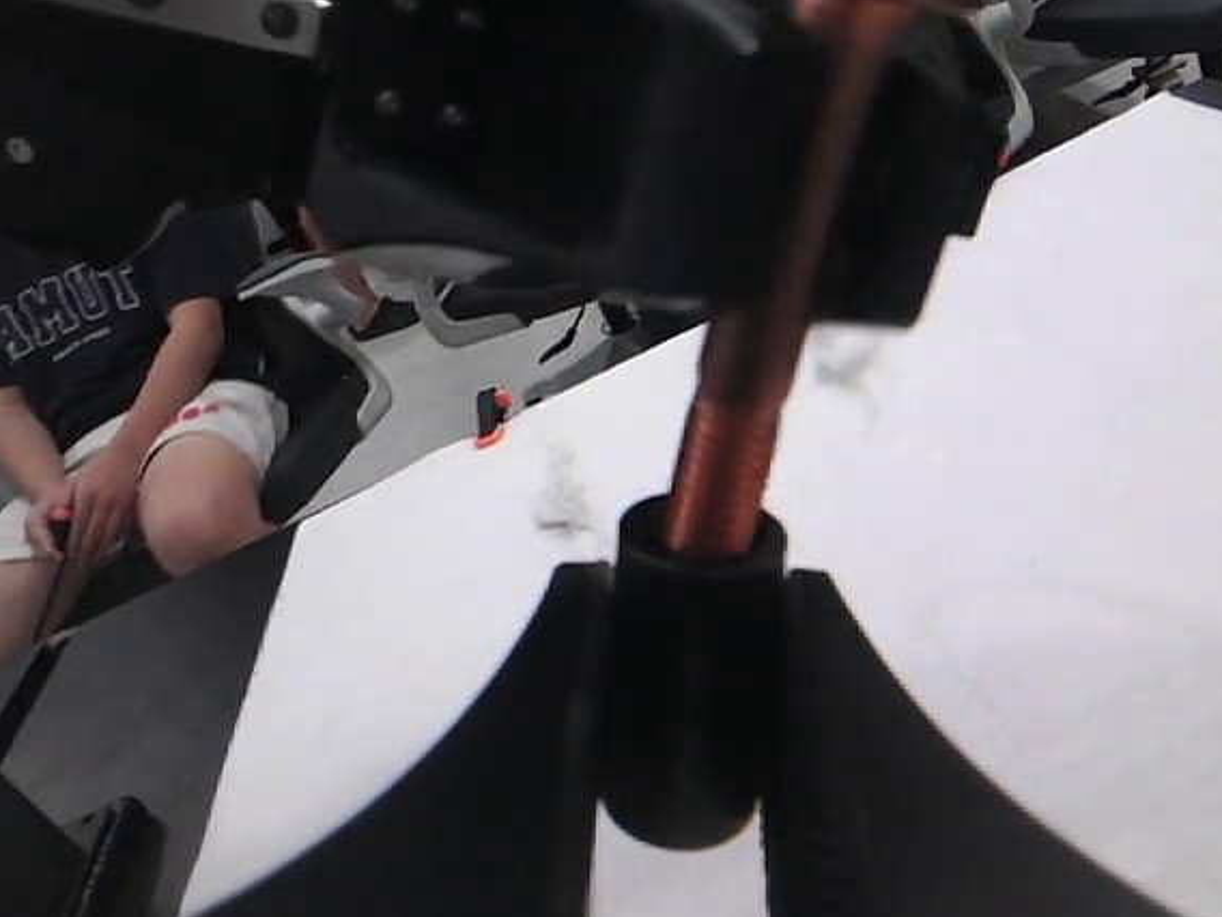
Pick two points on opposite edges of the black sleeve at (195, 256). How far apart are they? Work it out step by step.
Actual size ~ 18.7 cm
Endpoints: (135, 271), (257, 242)
Size in the image = sqrt((257 - 135)**2 + (271 - 242)**2) = 125 px
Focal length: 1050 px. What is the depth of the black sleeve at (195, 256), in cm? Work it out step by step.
Depth = focal length * actual size / size in the image = 1050 * 18.7 / 125 = 157.1 cm
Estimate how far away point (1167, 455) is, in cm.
39.1
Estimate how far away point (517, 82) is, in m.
0.09
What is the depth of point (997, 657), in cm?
34.9
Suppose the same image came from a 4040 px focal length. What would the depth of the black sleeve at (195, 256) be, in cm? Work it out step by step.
Depth = focal length * actual size / size in the image = 4040 * 18.7 / 125 = 604.4 cm
